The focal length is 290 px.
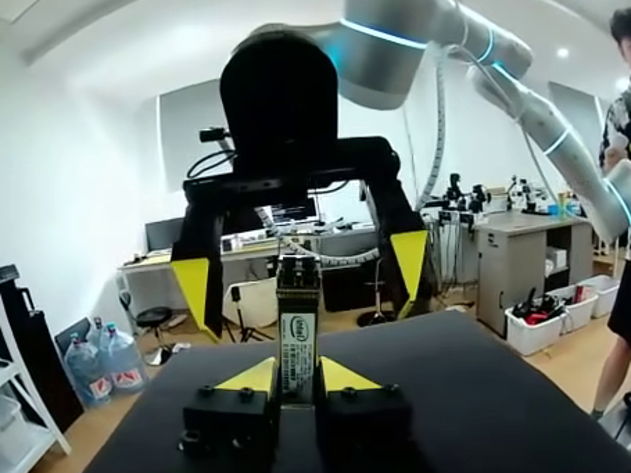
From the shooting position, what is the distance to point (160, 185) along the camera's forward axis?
2.93 meters

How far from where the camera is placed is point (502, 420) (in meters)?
0.27

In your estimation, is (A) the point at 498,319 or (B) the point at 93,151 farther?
(B) the point at 93,151

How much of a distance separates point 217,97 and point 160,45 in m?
0.91

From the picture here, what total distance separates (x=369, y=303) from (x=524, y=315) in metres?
1.45

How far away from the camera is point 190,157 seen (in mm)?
2906

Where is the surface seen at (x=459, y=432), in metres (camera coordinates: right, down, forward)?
(0.188, 0.242, 0.274)

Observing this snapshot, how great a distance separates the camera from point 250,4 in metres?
2.19

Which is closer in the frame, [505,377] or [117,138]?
[505,377]

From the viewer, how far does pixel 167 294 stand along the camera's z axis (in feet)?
9.97

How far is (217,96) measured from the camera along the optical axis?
2.81 m

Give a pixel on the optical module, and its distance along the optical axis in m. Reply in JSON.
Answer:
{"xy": [297, 329], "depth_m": 0.100}

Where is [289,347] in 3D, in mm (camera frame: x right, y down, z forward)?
(-9, 41, 101)

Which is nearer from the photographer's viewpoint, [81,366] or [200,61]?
[81,366]

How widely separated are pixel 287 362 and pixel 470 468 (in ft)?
0.98

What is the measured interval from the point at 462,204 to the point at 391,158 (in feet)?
6.57

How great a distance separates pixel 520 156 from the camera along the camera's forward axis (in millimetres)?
2744

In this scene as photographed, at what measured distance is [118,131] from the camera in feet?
8.08
